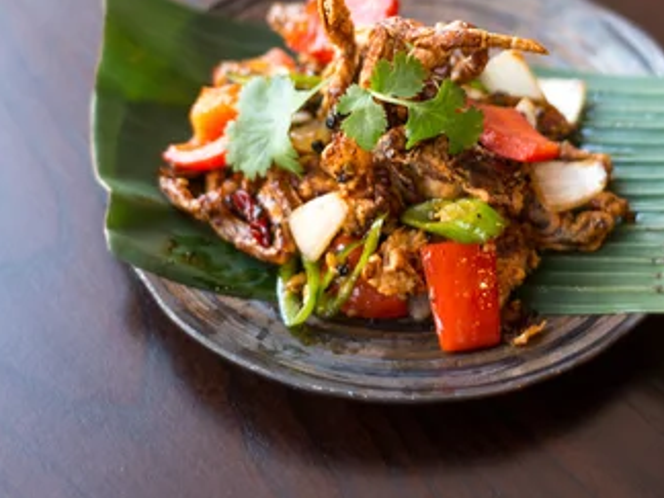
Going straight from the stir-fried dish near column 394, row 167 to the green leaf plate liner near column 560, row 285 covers 3.0 inches.
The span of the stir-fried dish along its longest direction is 6.6 inches.
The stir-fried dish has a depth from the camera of 29.8 inches.
